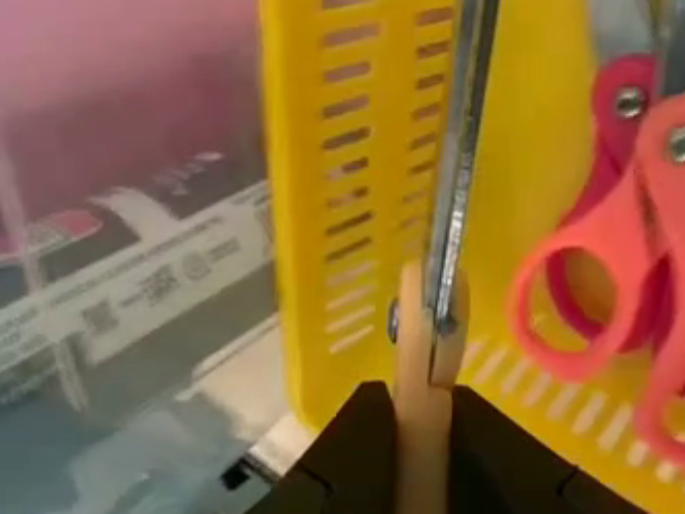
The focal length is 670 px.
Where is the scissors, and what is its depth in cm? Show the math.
Pixel: (675, 213)
Opposite edges: (669, 13), (669, 459)
Apparent size = 459 - 13 = 446 px
Real size ≈ 9.0 cm
Depth = focal length × real size / apparent size = 670 × 9.0 / 446 = 13.5 cm
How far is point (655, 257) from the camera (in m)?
0.132
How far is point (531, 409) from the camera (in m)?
0.169
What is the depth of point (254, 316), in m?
0.160
